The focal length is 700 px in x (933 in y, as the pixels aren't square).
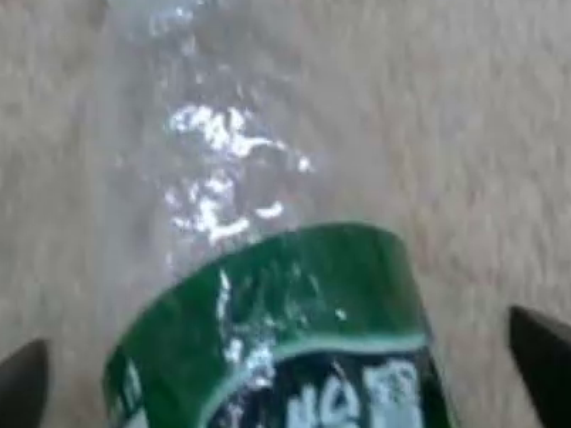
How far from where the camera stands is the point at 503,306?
172 mm

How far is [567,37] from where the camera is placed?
20.0 centimetres

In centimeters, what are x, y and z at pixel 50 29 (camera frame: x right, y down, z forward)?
(-6.0, -3.5, 17.5)

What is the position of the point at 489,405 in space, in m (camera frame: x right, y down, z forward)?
(0.047, 0.033, 0.163)

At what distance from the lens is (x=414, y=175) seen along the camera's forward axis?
0.588ft

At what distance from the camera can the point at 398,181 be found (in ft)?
0.584

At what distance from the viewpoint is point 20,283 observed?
0.507 feet

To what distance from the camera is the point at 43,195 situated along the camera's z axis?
0.162 meters

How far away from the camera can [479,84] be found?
191 millimetres

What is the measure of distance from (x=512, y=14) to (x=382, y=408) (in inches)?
4.94

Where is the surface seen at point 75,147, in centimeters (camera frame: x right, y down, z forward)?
(-5.1, -1.2, 16.6)

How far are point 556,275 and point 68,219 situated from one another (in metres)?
0.118

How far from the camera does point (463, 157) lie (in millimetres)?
183

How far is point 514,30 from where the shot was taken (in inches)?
7.78

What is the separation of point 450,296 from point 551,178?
0.126 ft
